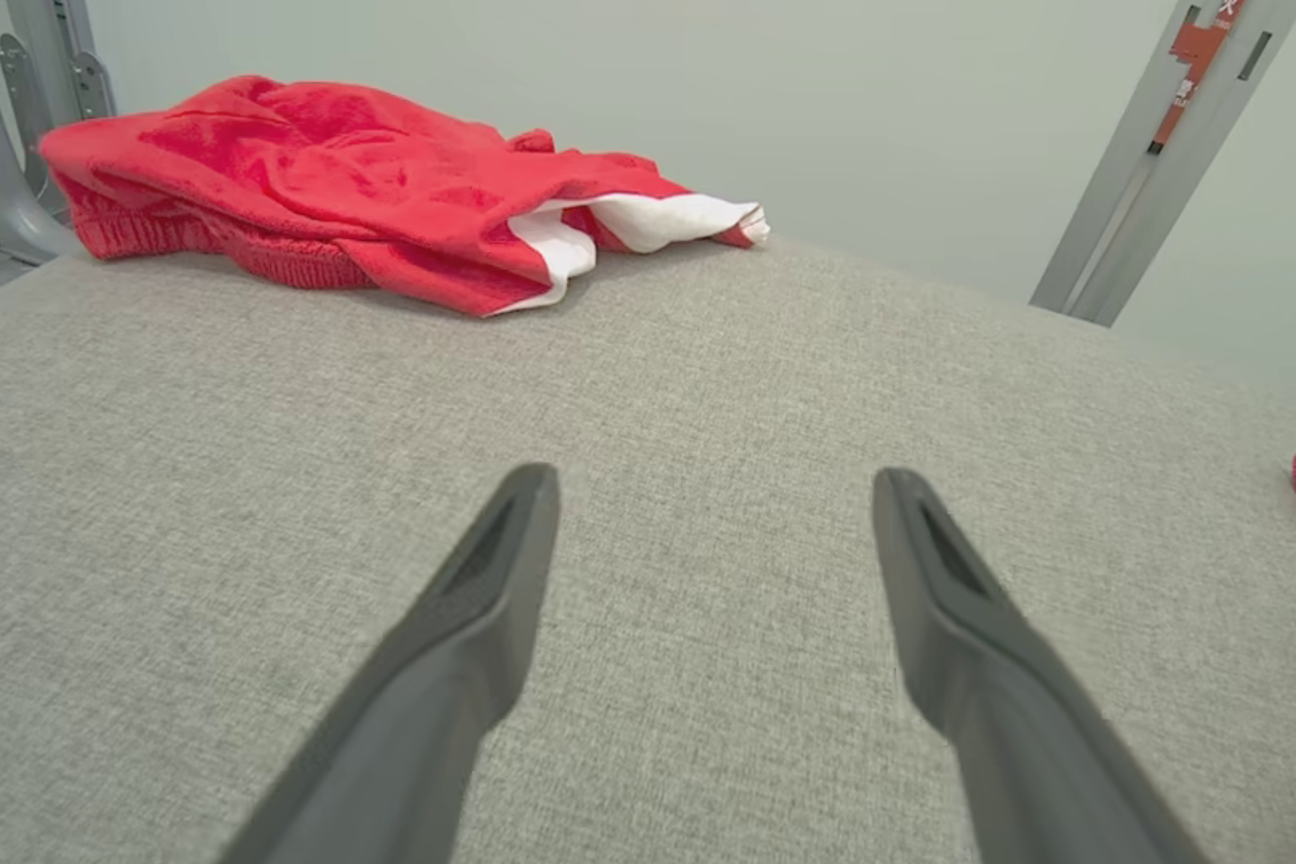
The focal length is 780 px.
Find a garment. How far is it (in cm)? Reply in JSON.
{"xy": [315, 180], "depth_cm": 32.2}
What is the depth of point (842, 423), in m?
0.282
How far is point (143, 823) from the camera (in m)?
0.153
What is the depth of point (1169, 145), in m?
0.617
